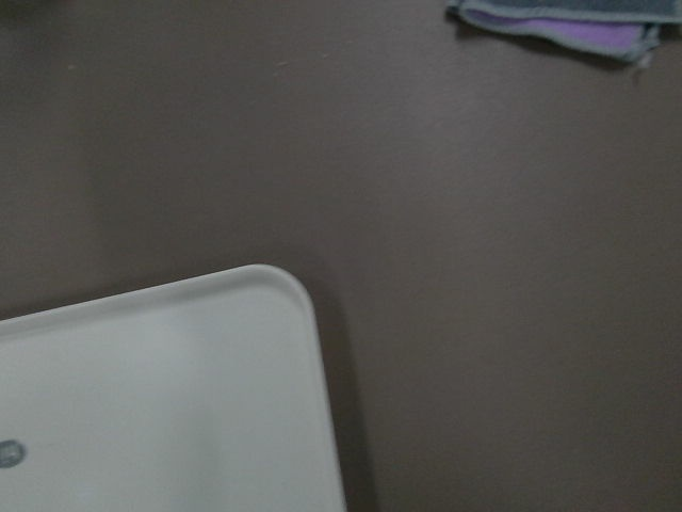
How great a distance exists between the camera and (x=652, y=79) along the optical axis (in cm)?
28.7

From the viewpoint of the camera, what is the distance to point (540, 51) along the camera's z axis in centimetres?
29.5

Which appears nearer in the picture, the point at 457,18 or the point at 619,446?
the point at 619,446

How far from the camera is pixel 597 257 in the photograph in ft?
0.91

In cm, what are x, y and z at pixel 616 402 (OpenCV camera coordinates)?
(14.9, 8.1, 26.7)

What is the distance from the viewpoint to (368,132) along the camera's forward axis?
0.30 m

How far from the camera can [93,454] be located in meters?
0.29

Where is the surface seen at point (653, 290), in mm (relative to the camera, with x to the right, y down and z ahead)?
(173, 20, 273)

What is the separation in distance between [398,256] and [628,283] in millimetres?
129

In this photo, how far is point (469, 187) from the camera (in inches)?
11.43

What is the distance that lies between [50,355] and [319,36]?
0.847 ft

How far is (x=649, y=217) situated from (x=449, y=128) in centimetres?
12.4

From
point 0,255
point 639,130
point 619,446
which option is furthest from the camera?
point 0,255

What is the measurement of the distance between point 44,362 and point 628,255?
0.35 m

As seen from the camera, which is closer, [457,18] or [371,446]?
[371,446]

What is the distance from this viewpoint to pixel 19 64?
330mm

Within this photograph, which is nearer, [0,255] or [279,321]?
[279,321]

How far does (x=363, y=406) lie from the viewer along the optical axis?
27.9 centimetres

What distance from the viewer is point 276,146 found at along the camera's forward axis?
30.5 cm

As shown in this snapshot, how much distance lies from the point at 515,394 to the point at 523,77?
0.607 ft

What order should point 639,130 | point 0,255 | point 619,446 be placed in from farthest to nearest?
point 0,255, point 639,130, point 619,446

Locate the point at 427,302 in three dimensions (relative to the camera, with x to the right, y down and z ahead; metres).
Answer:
(0.049, 0.028, 0.284)

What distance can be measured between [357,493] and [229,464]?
0.07 m
